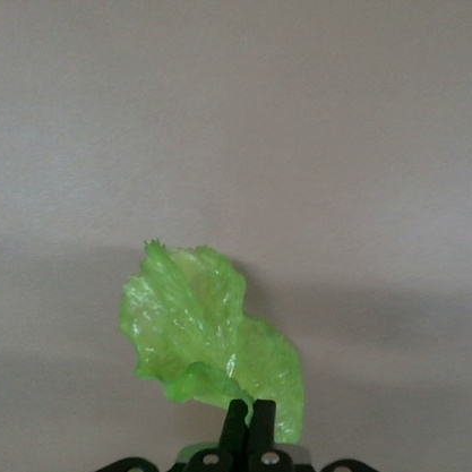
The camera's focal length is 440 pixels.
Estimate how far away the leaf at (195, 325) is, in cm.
20.2
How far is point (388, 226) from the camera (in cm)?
25.5
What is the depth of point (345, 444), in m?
0.261
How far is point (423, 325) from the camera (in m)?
0.262
